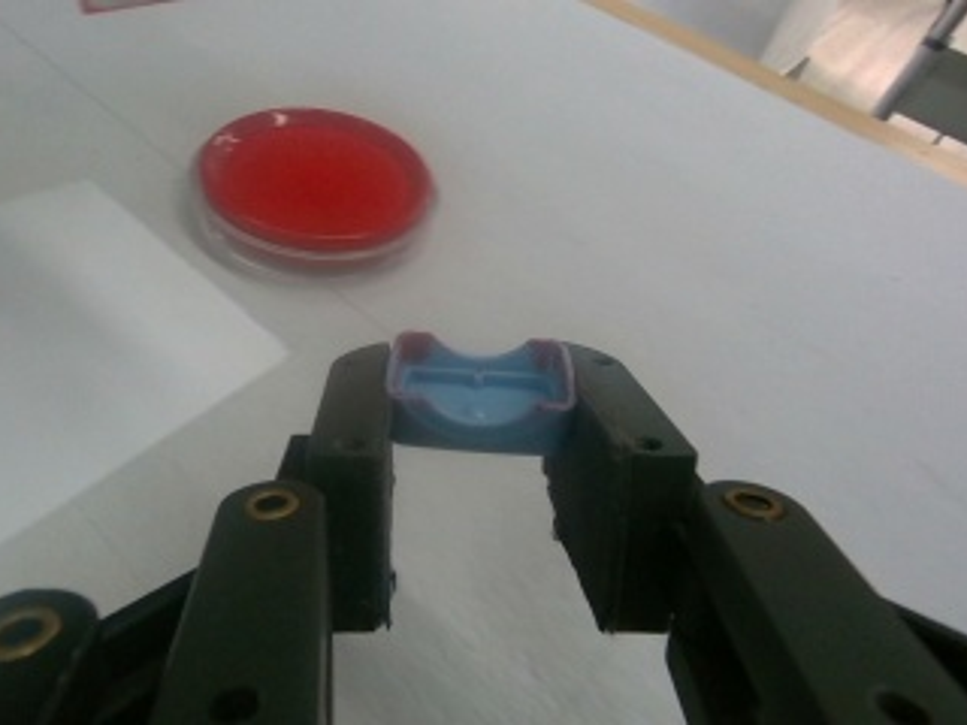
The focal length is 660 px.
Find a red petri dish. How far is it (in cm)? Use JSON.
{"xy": [312, 185], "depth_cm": 21.2}
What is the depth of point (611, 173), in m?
0.27
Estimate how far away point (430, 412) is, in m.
0.08
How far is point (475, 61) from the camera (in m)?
0.32
